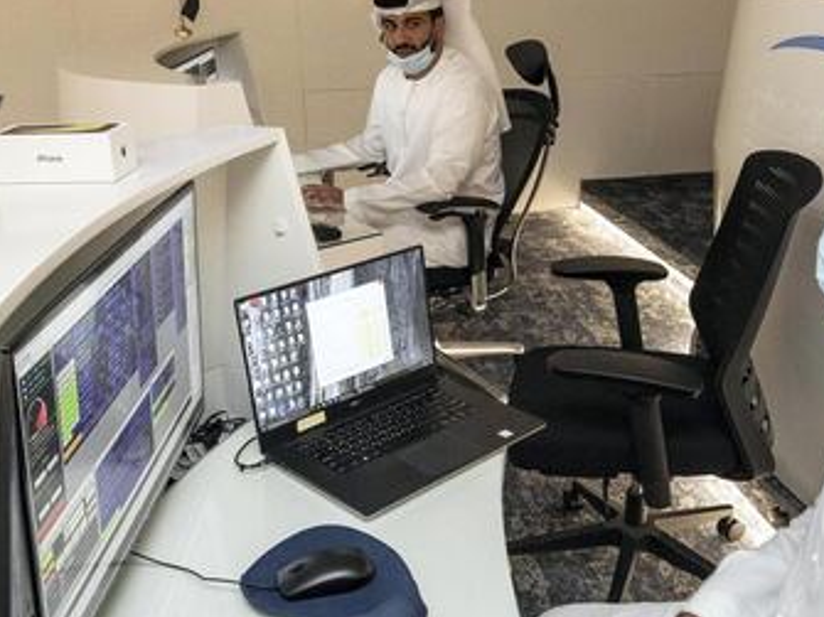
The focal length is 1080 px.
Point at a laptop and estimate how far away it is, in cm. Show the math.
Pixel: (365, 387)
Opposite edges: (257, 293), (463, 468)
Size in the image = sqrt((463 - 257)^2 + (468 - 293)^2) = 270 px
True size ≈ 35.7 cm
Distance = focal length * true size / size in the image = 1080 * 35.7 / 270 = 142.8 cm
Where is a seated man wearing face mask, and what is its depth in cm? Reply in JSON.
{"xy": [421, 121], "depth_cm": 306.9}
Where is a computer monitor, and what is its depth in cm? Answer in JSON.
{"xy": [106, 414], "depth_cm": 109.6}
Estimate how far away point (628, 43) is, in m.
4.074
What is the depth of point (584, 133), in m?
4.178
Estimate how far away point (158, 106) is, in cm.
183.4
